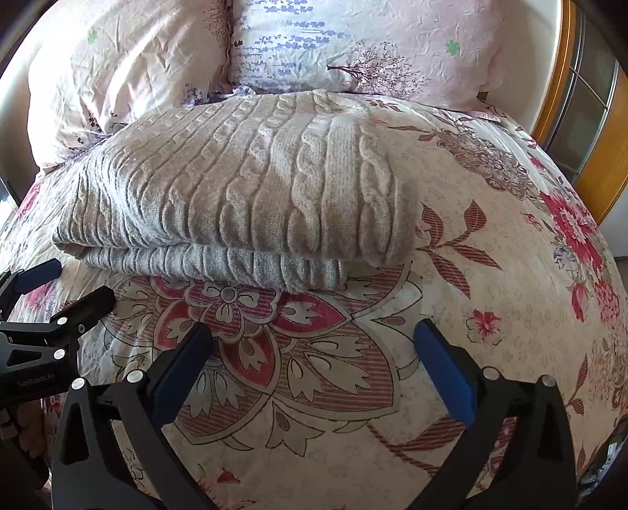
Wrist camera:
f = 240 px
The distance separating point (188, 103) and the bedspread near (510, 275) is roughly 410 mm.
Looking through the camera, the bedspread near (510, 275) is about 120 mm away.
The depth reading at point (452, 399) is 65 mm.
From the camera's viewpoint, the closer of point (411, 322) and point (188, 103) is point (411, 322).
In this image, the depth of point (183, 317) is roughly 111 mm.
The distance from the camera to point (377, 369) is 96 mm.
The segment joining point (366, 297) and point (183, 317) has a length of 95 mm.
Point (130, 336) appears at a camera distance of 102 mm.
